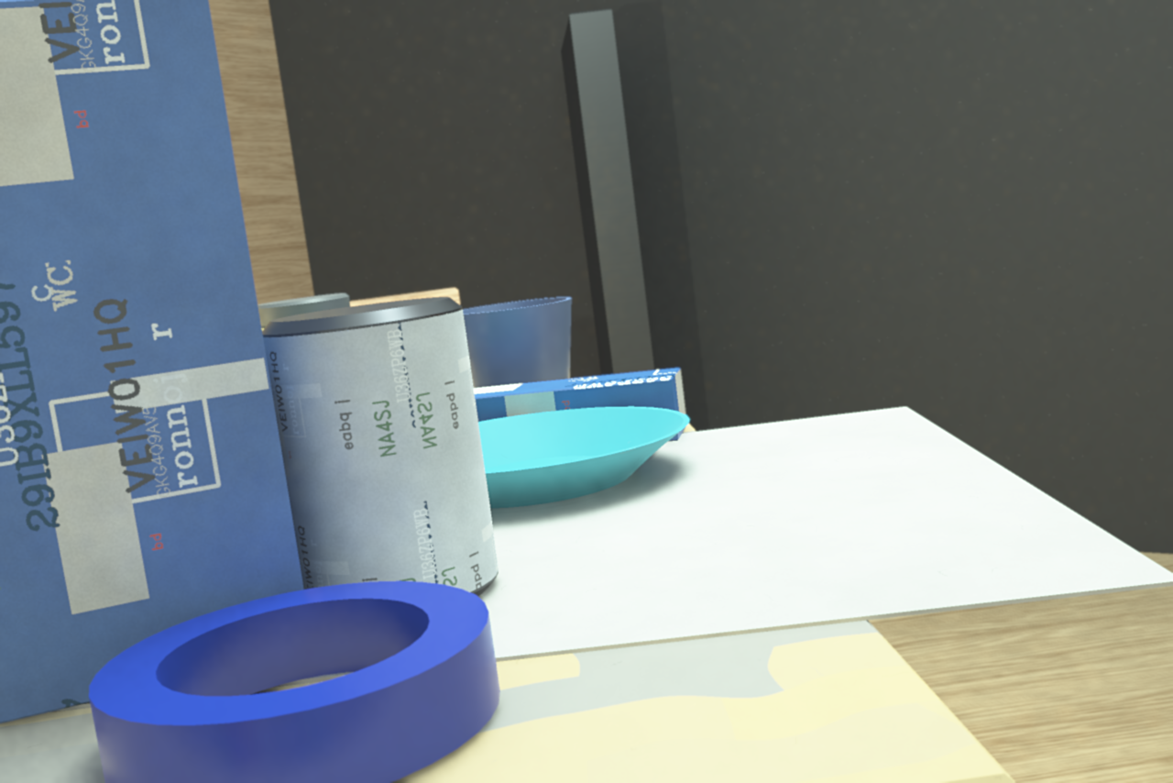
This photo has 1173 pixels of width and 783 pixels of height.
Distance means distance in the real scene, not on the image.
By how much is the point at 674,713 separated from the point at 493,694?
0.051 metres

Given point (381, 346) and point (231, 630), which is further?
point (381, 346)

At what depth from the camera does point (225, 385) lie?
39.0cm

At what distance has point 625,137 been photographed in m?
2.975

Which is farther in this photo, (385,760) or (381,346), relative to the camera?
(381,346)

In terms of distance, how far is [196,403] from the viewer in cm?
38.8

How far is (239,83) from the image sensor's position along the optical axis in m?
4.200

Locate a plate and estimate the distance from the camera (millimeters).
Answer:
(570, 444), 686 millimeters

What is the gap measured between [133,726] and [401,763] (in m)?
0.066

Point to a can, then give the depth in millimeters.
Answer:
[382, 445], 416 millimeters

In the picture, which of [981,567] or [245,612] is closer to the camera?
[245,612]

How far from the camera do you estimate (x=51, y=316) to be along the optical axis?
370mm

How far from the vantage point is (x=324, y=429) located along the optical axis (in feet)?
1.365

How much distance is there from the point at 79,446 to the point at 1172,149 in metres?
2.818

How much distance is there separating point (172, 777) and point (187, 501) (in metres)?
0.116

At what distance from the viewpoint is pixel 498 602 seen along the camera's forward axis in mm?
435

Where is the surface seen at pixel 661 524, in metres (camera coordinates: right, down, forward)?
(0.032, 0.057, 0.516)

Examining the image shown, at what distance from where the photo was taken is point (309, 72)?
4.254 meters

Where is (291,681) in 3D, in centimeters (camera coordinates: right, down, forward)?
(-9.3, 9.1, 38.0)
